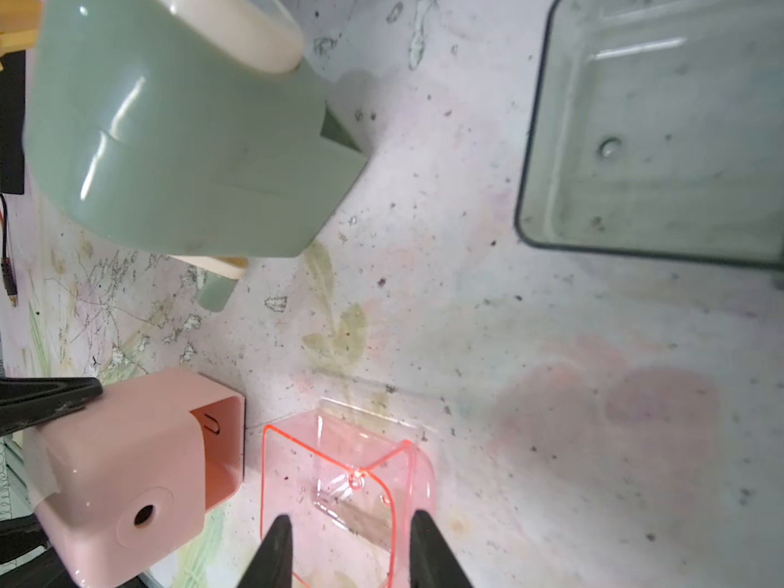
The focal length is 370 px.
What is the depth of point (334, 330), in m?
0.154
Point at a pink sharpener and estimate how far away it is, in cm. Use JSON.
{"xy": [138, 461], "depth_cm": 14.1}
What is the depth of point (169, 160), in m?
0.090
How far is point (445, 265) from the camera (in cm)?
12.3
